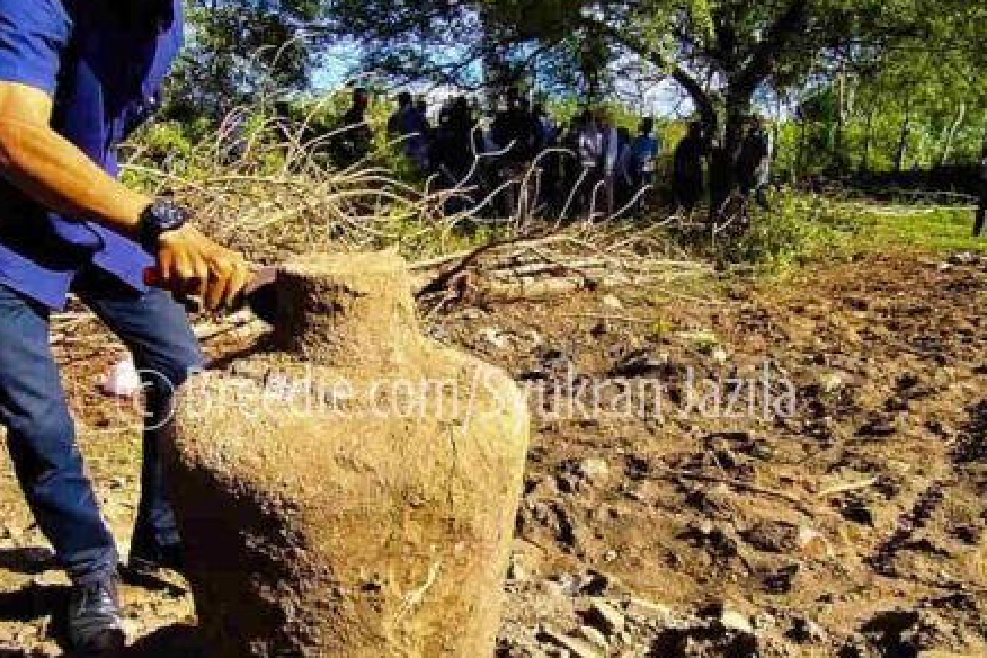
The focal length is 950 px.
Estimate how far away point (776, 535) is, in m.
3.096
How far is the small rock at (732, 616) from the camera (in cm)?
251.6
